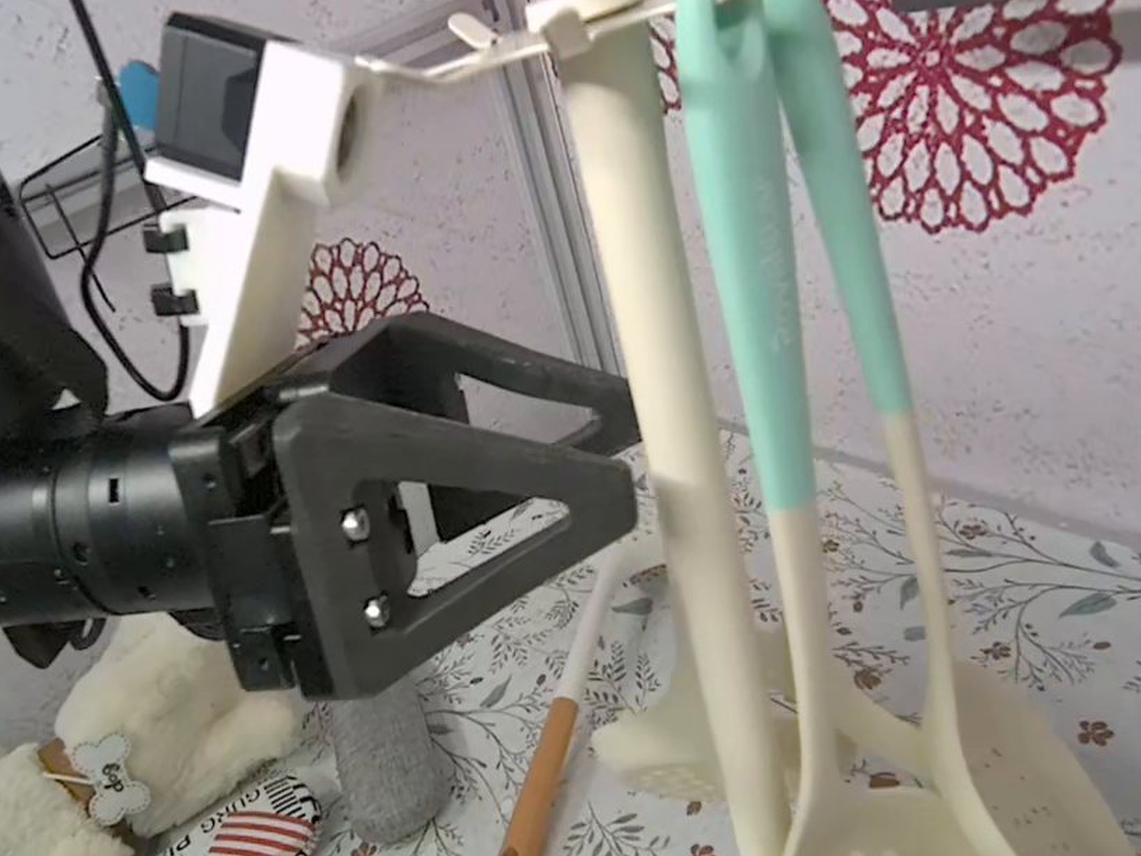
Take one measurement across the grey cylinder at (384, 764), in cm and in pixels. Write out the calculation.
Actual span ~ 6.9 cm
Endpoints: (338, 779), (444, 746)
Span in pixels = sqrt((444 - 338)**2 + (779 - 746)**2) = 111 px
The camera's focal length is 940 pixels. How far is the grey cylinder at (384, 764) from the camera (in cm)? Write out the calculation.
Distance from the camera = focal length * actual span / span in pixels = 940 * 6.9 / 111 = 58.4 cm
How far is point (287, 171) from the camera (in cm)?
22.6
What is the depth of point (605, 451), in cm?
28.1
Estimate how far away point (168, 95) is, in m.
0.238
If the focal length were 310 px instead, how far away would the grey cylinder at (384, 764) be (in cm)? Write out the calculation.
Distance from the camera = focal length * actual span / span in pixels = 310 * 6.9 / 111 = 19.3 cm
